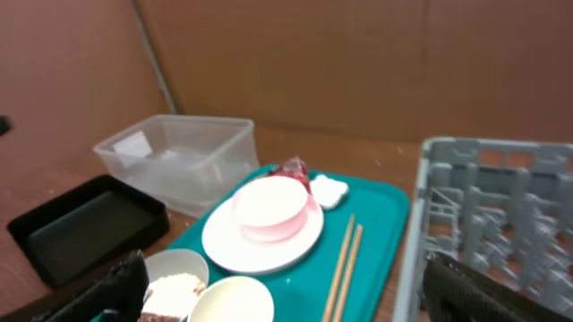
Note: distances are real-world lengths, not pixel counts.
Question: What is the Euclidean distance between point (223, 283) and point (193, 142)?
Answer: Between point (223, 283) and point (193, 142), the distance is 49.1 centimetres.

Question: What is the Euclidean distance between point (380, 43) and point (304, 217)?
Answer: Between point (380, 43) and point (304, 217), the distance is 37.2 centimetres.

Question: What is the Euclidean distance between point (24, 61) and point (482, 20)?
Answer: Between point (24, 61) and point (482, 20), the distance is 104.6 centimetres.

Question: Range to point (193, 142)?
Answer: Seen from the camera, point (193, 142) lies at a depth of 71.7 centimetres.

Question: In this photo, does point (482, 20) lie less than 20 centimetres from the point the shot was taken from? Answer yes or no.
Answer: No

